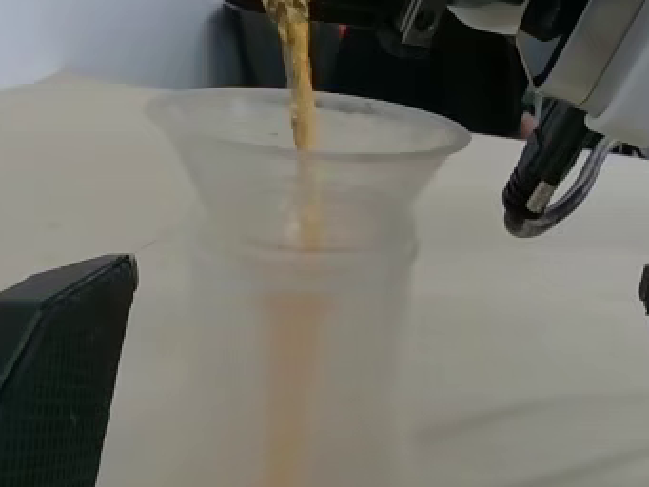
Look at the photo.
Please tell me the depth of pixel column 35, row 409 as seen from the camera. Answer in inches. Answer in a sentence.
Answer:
Pixel column 35, row 409 has a depth from the camera of 2.7 in.
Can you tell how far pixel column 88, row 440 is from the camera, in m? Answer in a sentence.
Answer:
Pixel column 88, row 440 lies at roughly 0.083 m from the camera.
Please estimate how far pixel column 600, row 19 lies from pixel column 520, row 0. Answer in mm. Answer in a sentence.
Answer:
The actual distance between pixel column 600, row 19 and pixel column 520, row 0 is close to 18 mm.
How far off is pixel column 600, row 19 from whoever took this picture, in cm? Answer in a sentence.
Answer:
From where the picture was taken, pixel column 600, row 19 is about 15.0 cm away.
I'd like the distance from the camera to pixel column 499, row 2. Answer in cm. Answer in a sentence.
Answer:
From where the picture was taken, pixel column 499, row 2 is about 16.0 cm away.
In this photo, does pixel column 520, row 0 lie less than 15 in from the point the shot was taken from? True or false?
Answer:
True
